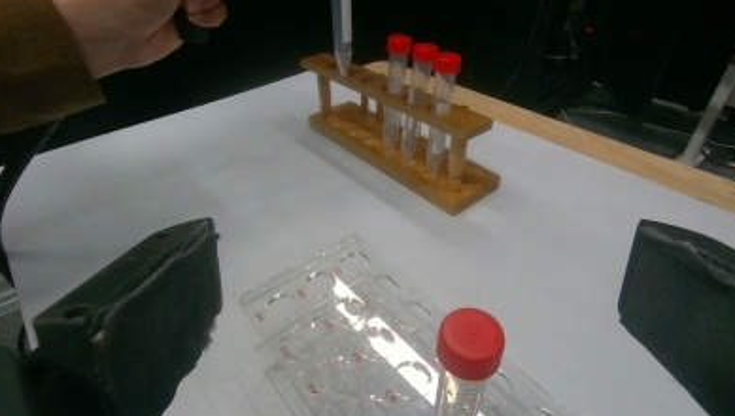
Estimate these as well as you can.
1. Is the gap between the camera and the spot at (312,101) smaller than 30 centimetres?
no
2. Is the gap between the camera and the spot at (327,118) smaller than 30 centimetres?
no
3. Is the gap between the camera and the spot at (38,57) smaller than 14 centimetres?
no
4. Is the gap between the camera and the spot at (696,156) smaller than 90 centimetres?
no
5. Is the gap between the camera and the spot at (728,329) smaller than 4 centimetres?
no
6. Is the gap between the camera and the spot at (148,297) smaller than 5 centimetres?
no
